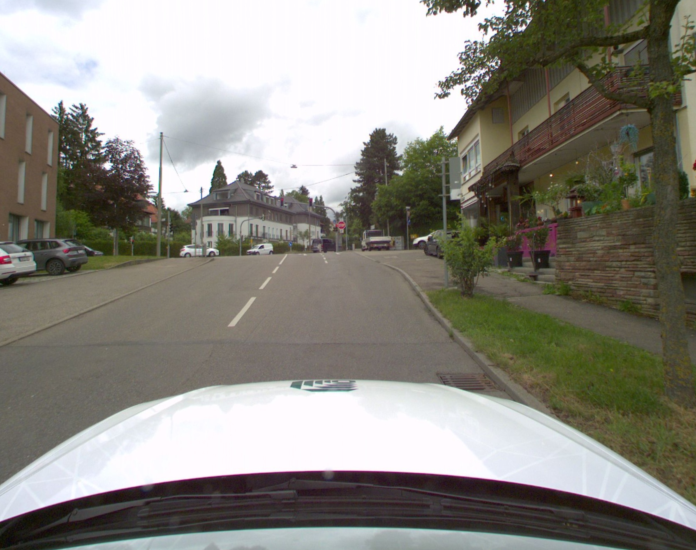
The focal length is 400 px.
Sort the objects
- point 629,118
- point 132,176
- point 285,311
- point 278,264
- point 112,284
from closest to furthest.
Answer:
point 285,311, point 629,118, point 112,284, point 278,264, point 132,176

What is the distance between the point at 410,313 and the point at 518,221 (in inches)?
392

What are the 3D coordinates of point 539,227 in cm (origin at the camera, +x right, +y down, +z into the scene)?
(551, -142, 1197)

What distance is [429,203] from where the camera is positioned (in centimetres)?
3767

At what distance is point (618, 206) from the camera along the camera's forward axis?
8.01 m

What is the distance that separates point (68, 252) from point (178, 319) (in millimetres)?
11742

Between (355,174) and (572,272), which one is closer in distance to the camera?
(572,272)

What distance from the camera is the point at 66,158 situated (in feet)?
187

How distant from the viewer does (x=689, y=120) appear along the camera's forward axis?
30.8 ft

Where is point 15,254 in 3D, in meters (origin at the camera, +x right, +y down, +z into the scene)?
(-10.40, -0.61, 11.68)

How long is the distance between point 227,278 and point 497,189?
44.1 feet

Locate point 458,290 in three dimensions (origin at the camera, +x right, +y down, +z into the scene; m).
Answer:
(2.27, 0.29, 8.62)

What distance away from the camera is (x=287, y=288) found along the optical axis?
36.8ft

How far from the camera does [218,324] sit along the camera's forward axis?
6.91 m

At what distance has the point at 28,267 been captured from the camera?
40.0 ft

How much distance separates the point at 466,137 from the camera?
73.7 ft

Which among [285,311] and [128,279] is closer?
[285,311]

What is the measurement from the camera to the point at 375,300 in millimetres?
9252

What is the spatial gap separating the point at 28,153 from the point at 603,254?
1158 inches

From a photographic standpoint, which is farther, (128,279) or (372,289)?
(128,279)

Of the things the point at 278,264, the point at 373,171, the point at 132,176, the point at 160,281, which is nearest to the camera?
the point at 160,281

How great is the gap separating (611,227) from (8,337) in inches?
429

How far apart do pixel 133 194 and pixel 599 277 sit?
25630 mm
